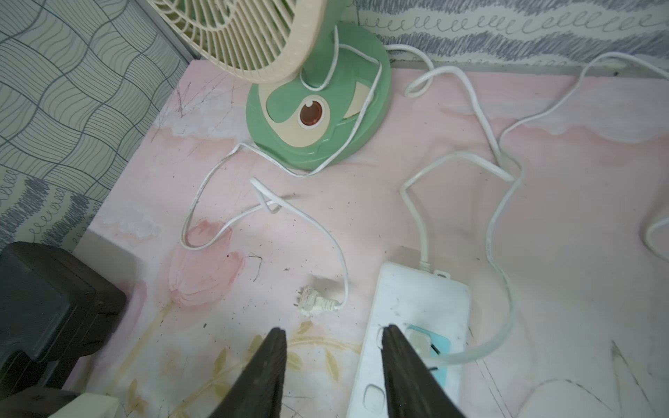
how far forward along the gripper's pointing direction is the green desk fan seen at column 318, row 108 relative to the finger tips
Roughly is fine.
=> 26 cm
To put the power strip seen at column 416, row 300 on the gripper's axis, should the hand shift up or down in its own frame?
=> down
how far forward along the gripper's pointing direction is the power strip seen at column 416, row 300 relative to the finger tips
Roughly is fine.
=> 9 cm
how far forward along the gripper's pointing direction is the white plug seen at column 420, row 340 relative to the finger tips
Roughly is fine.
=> 6 cm
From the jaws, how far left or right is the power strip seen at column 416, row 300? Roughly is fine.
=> right by 7 cm
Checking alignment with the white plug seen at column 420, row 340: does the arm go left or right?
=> right
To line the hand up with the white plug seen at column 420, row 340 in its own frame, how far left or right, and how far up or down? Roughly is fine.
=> right by 7 cm, down by 9 cm
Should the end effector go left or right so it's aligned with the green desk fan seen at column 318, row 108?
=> left
